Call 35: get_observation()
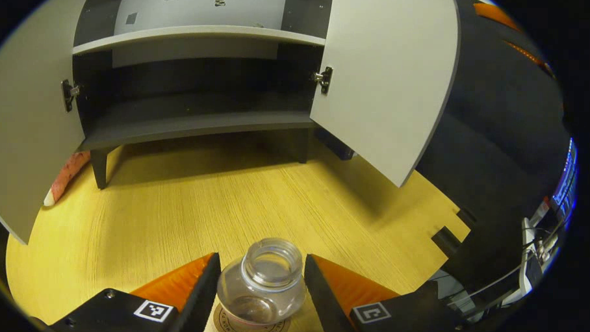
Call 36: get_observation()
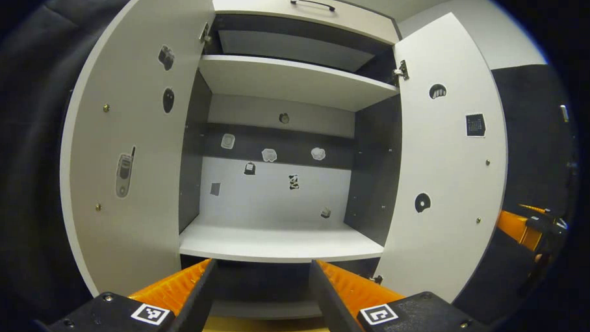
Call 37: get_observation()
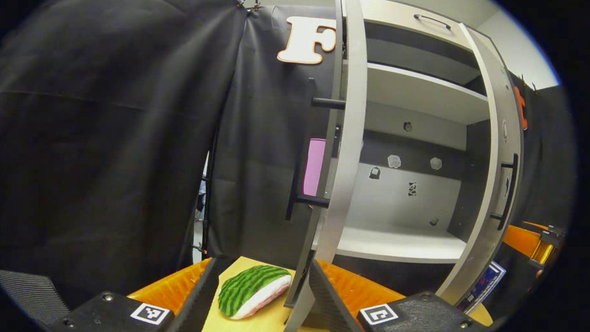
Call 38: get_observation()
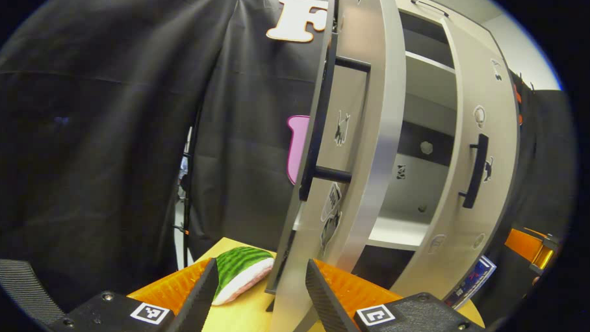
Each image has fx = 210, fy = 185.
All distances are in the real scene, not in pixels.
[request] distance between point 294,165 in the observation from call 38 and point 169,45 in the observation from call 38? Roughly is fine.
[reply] 606 mm
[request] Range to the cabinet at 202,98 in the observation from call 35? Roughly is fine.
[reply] 419 mm
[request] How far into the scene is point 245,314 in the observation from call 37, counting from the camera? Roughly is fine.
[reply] 391 mm
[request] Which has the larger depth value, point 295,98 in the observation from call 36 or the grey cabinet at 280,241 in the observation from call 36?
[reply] point 295,98 in the observation from call 36
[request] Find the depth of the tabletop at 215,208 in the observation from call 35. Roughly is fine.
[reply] 303 mm
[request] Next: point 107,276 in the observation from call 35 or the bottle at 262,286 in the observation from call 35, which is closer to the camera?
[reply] the bottle at 262,286 in the observation from call 35
